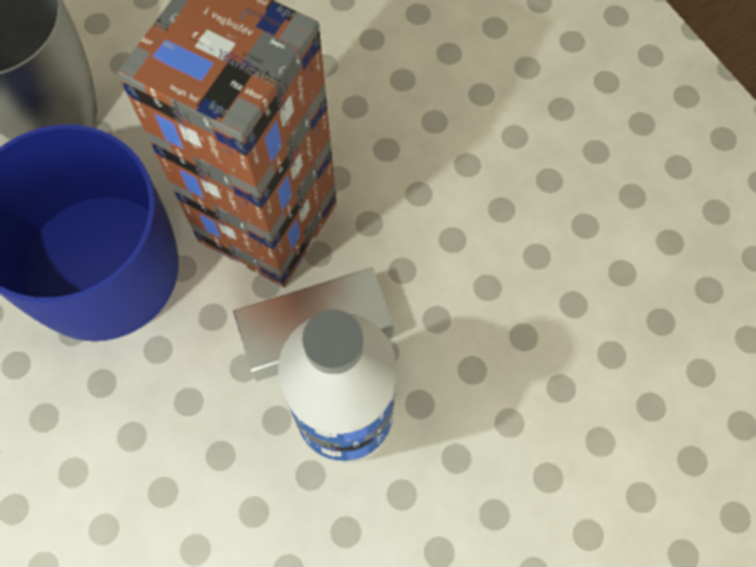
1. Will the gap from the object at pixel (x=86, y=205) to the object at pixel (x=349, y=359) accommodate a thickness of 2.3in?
yes
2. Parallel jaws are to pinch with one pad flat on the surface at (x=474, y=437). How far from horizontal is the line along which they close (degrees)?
90
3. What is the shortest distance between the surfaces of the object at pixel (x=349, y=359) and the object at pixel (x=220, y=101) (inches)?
2.8
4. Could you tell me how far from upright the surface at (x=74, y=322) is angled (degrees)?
2
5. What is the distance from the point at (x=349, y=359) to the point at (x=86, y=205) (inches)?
12.6
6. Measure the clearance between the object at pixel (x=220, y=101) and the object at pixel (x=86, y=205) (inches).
0.4
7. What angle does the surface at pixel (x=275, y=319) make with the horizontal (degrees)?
0
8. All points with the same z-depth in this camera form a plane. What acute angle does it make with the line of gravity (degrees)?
70
